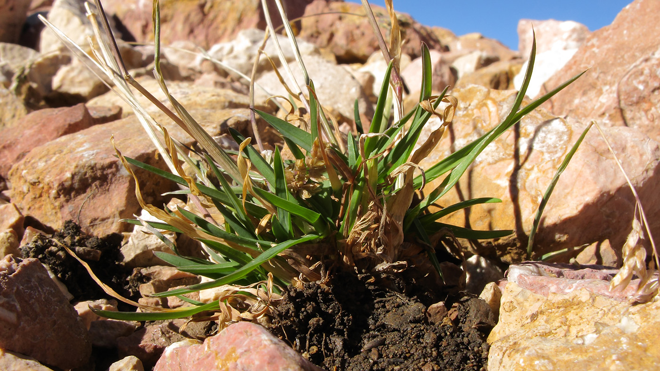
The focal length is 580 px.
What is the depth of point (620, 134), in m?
0.293
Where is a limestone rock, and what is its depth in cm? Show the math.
Pixel: (100, 174)
Opposite edges: (16, 204), (248, 115)
Apparent span = √((248 − 16)² + (204 − 115)²) = 248 px
True span ≈ 14.2 cm
Distance from the camera = focal length × true span ÷ apparent span = 580 × 14.2 ÷ 248 = 33.2 cm
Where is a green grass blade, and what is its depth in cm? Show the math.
Pixel: (240, 270)
Opposite edges: (154, 296), (318, 236)
Apparent span = √((318 − 154)² + (296 − 236)²) = 175 px
True span ≈ 6.4 cm
Distance from the camera = focal length × true span ÷ apparent span = 580 × 6.4 ÷ 175 = 21.2 cm
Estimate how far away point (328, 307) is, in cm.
22.2
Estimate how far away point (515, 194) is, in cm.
28.6
